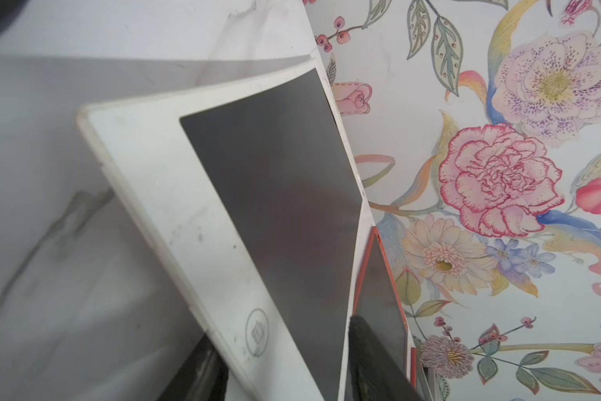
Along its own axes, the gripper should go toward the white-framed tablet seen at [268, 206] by 10 millimeters to the left and 28 millimeters up.
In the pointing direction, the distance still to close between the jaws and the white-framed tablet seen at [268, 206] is 36 millimeters.
